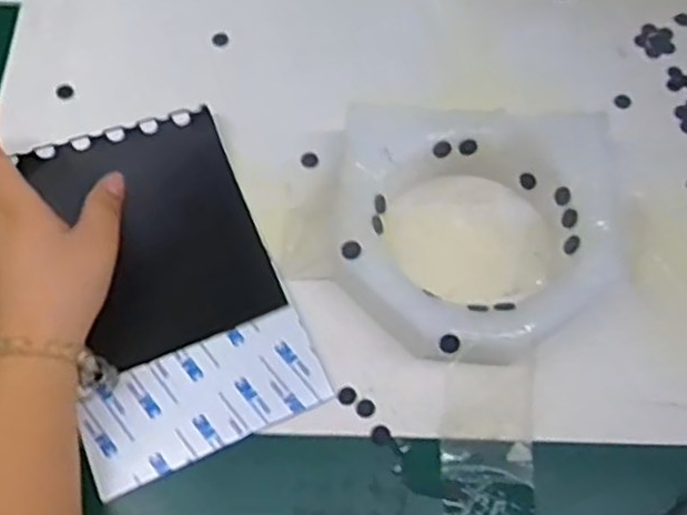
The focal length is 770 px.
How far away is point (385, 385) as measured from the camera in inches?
15.68

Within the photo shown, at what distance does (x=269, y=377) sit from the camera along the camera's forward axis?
398 mm

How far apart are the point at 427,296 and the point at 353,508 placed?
0.361 ft

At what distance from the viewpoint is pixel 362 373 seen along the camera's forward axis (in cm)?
40.1

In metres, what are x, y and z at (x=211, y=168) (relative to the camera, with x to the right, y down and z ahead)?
(-0.076, -0.052, 0.445)

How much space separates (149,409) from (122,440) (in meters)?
0.020

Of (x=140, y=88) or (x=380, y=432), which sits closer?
(x=380, y=432)

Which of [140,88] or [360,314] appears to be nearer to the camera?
[360,314]

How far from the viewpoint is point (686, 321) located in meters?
0.418

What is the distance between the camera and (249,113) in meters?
0.484

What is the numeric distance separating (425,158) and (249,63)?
0.483 ft

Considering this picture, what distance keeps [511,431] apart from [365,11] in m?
0.296

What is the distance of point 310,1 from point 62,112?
177 millimetres

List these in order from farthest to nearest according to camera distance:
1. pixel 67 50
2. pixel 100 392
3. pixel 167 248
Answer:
1. pixel 67 50
2. pixel 167 248
3. pixel 100 392

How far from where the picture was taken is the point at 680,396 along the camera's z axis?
0.407m

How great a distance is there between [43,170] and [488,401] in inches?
10.58

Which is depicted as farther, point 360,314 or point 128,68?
point 128,68

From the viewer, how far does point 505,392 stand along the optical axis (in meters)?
0.391

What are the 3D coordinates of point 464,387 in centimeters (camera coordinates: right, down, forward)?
(6.2, 6.7, 39.4)

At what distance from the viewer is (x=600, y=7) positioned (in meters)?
0.516

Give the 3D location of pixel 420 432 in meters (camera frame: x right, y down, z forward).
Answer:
(0.039, 0.089, 0.391)

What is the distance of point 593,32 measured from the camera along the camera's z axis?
0.513m

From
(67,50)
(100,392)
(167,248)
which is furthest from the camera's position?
(67,50)
